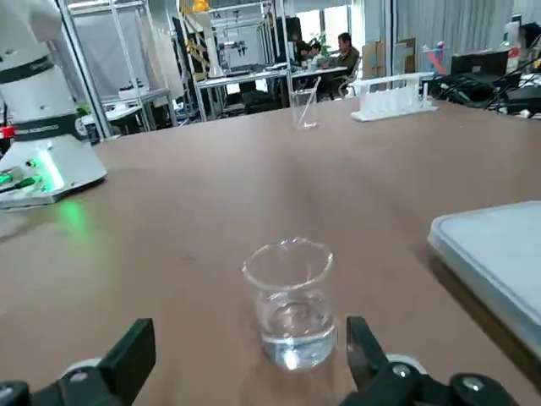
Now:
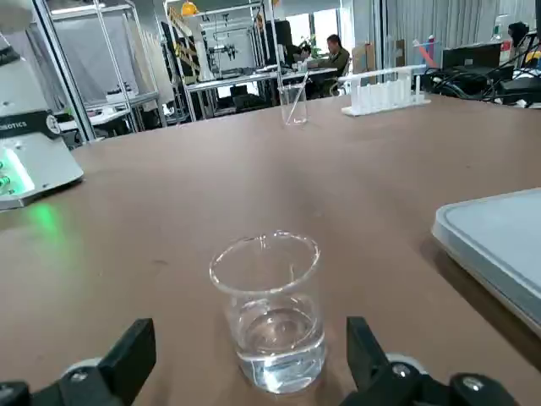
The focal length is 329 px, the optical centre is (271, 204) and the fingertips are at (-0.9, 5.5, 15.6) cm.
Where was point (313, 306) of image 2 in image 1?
[324, 301]
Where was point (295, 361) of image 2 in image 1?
[309, 344]
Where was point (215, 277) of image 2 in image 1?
[249, 274]
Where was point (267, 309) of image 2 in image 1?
[286, 301]
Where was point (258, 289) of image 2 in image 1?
[280, 285]
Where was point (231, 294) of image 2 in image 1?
[259, 288]
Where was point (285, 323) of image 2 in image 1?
[301, 313]
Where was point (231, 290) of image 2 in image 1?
[259, 285]
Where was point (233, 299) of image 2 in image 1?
[261, 292]
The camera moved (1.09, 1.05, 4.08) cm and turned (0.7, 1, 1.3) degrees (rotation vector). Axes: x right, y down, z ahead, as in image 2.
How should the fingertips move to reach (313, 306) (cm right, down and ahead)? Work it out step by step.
In image 1: (324, 301)
Lens distortion: small
Corrected for the turn = (324, 301) rotated by (-0.7, -1, -1.3) degrees = (321, 304)
Shift in x = 321 - 313 = 8 px, too small to triangulate
Estimated depth ~ 21.1 cm
Right of the camera = (x - centre x) * depth / focal length = (313 - 271) * 21.1 / 329 = 2.7 cm
Down from the camera = (y - centre y) * depth / focal length = (306 - 204) * 21.1 / 329 = 6.5 cm
Offset = (right, down, depth) - fingertips = (2.7, 6.5, 21.1) - (-0.9, 5.5, 15.6) = (3.6, 1.0, 5.5) cm
Would the fingertips close on that exact spot? no
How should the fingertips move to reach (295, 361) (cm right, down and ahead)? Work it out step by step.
In image 1: (309, 344)
Lens distortion: small
Corrected for the turn = (309, 344) rotated by (-0.7, -1, -1.3) degrees = (307, 348)
Shift in y = 348 - 361 = -13 px
Pixels from centre = 348 - 204 = 144 px
Depth = (focal length * move down - pixels from centre * move ahead) / shift = (329 * 1.05 - 144 * 4.08) / (-13) = (345.45 - 587.52) / (-13) = -242.07 / (-13) = 18.6 cm
Right of the camera = (x - centre x) * depth / focal length = (295 - 271) * 18.6 / 329 = 1.4 cm
Down from the camera = (y - centre y) * depth / focal length = (361 - 204) * 18.6 / 329 = 8.9 cm
Offset = (right, down, depth) - fingertips = (1.4, 8.9, 18.6) - (-0.9, 5.5, 15.6) = (2.3, 3.4, 3.0) cm
Would the fingertips close on that exact spot? no
